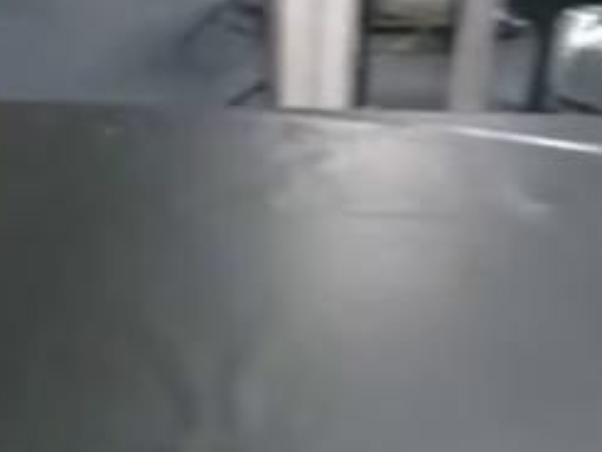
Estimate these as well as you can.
- the spot at [426, 227] distance to camera: 47.4 centimeters
- the spot at [460, 67] z-depth: 151.8 centimeters
- lens-to-spot at [232, 222] distance: 46.5 centimeters
- foreground pick, the spot at [593, 401] vs the spot at [124, 261]: the spot at [593, 401]
- proximity winner the spot at [416, 23] vs the spot at [342, 291]: the spot at [342, 291]
- estimated 3D distance, the spot at [593, 401] to the spot at [416, 23]: 336.5 centimeters
